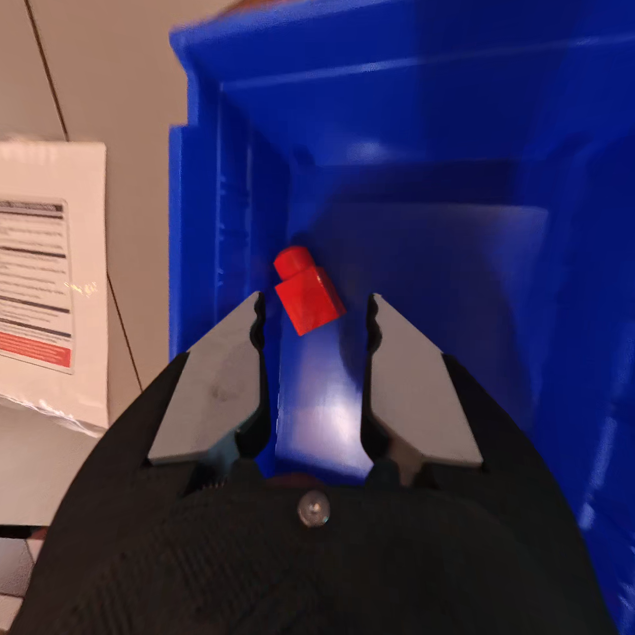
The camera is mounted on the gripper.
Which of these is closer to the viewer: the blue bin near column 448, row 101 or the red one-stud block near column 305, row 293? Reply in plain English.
Comparing the blue bin near column 448, row 101 with the red one-stud block near column 305, row 293, the nearer to the camera is the blue bin.

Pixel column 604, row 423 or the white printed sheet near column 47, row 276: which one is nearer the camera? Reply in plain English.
Between the white printed sheet near column 47, row 276 and pixel column 604, row 423, the nearer to the camera turns out to be pixel column 604, row 423.

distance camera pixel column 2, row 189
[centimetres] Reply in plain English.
Pixel column 2, row 189 appears at a camera distance of 28 centimetres.

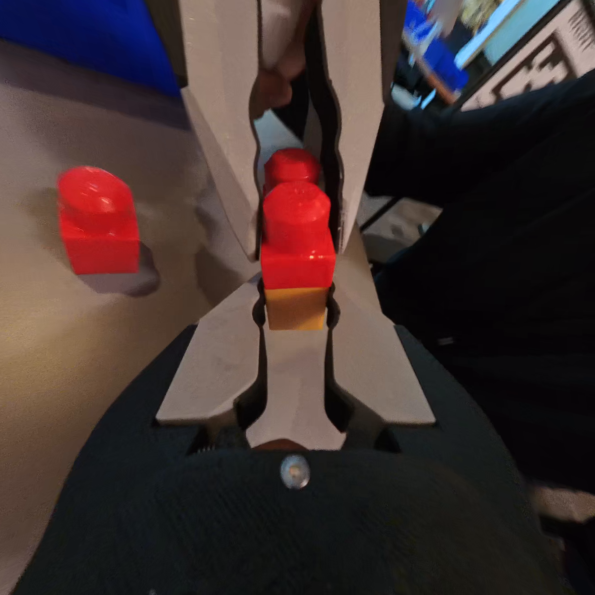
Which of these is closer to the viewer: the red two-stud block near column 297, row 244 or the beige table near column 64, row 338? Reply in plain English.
Comparing the red two-stud block near column 297, row 244 with the beige table near column 64, row 338, the nearer to the camera is the red two-stud block.

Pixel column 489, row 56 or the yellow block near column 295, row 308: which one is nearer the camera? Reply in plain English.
Between the yellow block near column 295, row 308 and pixel column 489, row 56, the nearer to the camera turns out to be the yellow block near column 295, row 308.

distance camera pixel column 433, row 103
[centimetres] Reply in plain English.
Pixel column 433, row 103 appears at a camera distance of 191 centimetres.

